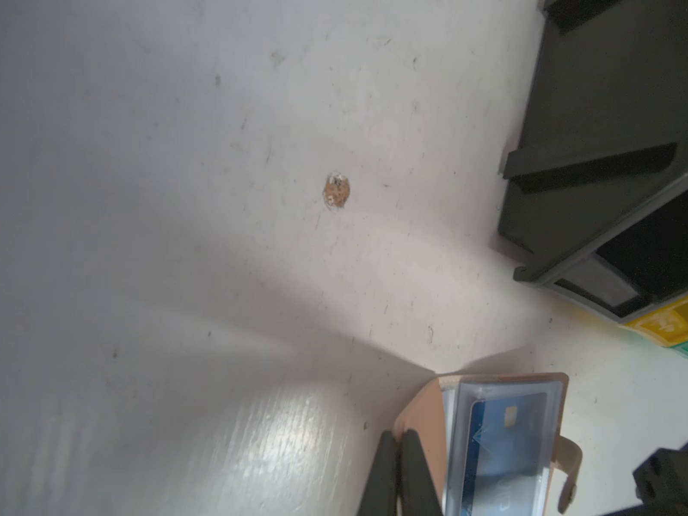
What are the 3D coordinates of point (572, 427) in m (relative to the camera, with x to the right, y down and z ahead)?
(0.189, 0.131, 0.209)

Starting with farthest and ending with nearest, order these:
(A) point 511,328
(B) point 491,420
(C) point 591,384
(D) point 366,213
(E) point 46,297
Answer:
(C) point 591,384
(A) point 511,328
(B) point 491,420
(D) point 366,213
(E) point 46,297

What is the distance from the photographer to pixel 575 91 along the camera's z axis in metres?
0.132

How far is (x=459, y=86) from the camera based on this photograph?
0.449ft

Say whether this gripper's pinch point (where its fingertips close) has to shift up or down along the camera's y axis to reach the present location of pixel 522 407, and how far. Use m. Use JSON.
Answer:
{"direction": "down", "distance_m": 0.024}

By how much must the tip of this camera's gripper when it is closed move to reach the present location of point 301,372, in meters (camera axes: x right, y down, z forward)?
(-0.029, -0.015, 0.021)

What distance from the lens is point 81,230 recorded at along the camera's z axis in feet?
0.280

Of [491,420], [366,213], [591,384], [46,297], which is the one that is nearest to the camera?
[46,297]

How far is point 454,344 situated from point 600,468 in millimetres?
264

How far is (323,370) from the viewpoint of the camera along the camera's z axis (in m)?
0.115

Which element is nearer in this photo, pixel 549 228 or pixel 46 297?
pixel 46 297

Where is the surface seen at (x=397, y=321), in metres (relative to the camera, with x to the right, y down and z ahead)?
(0.026, 0.028, 0.129)

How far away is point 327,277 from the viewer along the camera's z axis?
11.4cm

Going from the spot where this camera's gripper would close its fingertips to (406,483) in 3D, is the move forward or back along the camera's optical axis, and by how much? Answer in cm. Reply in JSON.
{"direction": "back", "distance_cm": 2.7}

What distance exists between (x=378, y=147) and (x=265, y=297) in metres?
0.071

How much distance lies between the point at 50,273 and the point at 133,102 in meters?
0.046

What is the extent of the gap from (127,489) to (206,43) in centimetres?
12.6

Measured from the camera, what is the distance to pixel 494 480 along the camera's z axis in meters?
0.146

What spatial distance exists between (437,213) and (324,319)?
2.79 inches

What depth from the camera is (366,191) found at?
0.390 feet

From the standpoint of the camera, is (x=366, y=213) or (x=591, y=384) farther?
(x=591, y=384)

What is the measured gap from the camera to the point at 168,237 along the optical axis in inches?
3.65

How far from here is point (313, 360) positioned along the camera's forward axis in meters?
0.114

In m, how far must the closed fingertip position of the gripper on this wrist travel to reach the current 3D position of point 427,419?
0.045

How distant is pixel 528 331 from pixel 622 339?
166 mm

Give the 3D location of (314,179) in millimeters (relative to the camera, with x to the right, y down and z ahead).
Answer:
(-10, -27, 110)

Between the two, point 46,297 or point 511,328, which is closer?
point 46,297
